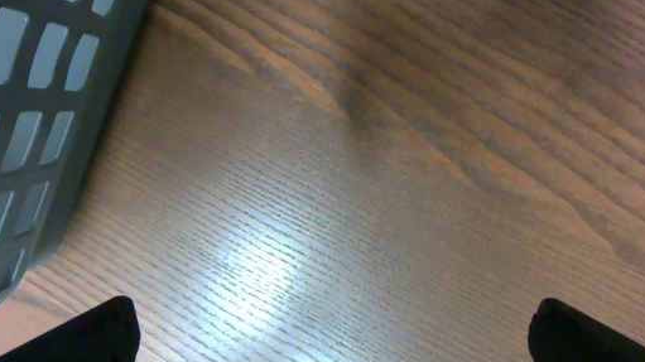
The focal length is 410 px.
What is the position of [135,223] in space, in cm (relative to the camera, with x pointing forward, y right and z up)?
(24.8, -11.2, -2.6)

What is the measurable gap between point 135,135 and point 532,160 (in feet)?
0.74

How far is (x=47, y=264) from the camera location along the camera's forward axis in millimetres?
258

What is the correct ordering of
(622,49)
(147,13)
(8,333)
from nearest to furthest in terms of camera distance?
1. (622,49)
2. (147,13)
3. (8,333)

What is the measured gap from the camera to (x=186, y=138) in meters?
0.24

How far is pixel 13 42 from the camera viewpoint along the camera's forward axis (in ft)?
0.46

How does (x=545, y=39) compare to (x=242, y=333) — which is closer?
(x=545, y=39)

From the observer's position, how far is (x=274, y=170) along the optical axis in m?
0.23

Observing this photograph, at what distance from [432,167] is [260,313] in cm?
13.2

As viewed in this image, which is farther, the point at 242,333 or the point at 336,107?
the point at 242,333

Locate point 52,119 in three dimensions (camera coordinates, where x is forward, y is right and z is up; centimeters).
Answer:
(18.1, -11.8, 2.7)

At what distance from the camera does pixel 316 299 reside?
0.24 m

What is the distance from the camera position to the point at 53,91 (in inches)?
6.80

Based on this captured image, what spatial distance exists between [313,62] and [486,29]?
94 mm

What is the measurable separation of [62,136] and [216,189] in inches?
3.17

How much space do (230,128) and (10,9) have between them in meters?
0.12

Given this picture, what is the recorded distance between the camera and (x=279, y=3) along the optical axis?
224mm

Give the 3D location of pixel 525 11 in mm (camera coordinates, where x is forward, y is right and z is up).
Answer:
(210, 107, 89)

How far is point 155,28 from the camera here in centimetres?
23.3

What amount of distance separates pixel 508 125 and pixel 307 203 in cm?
11.8

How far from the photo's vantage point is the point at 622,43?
20.7cm

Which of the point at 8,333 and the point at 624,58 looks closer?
the point at 624,58

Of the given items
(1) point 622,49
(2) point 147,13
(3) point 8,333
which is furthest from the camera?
(3) point 8,333
